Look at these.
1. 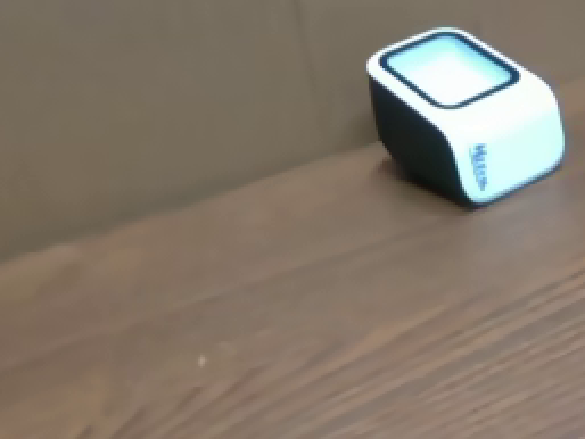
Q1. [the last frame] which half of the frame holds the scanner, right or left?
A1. right

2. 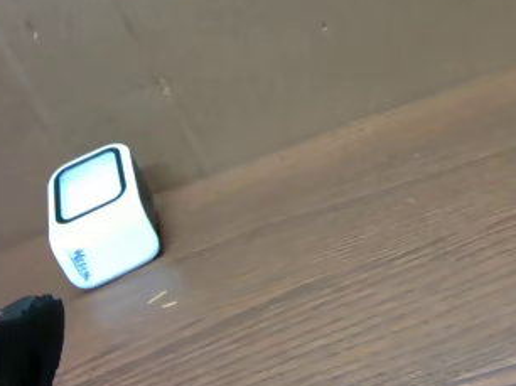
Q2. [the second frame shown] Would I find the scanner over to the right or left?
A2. left

